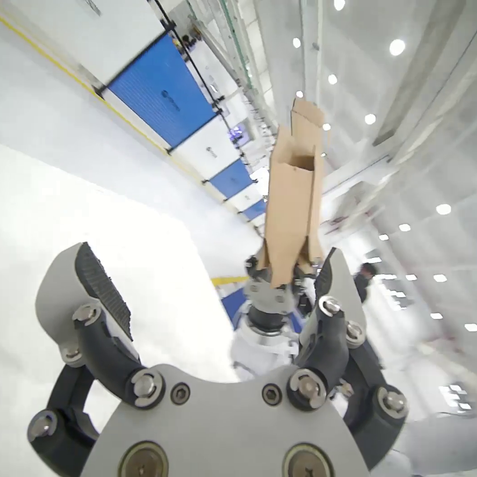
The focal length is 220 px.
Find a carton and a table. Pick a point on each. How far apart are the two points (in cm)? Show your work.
Carton: pixel (290, 212), depth ≈ 23.9 cm
Table: pixel (34, 225), depth ≈ 30.1 cm
Difference in the image plane ≈ 35.1 cm
Depth difference = 30.1 - 23.9 = 6.2 cm
Distance = √(difference in the image plane² + depth difference²) = √(35.1² + 6.2²) = 35.6 cm
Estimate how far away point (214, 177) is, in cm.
477.1
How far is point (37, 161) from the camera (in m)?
0.360
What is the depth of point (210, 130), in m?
3.680
